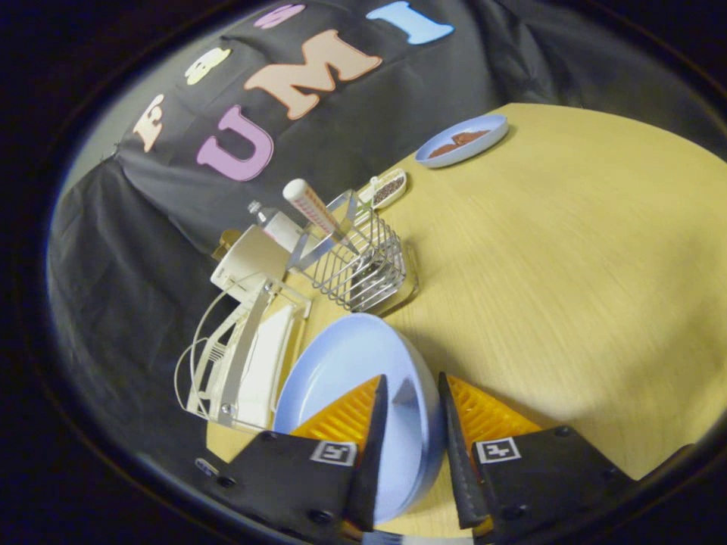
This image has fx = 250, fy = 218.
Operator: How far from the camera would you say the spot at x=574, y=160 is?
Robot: 185 mm
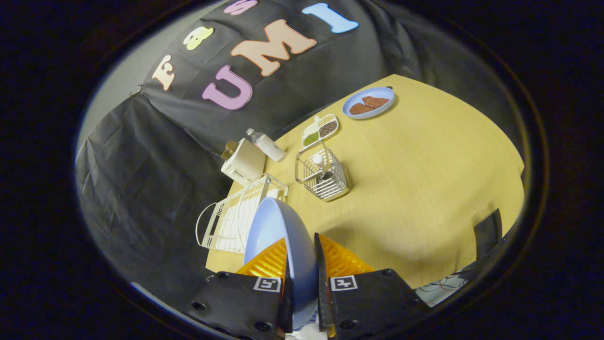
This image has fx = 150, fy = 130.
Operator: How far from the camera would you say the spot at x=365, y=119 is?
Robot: 447 mm
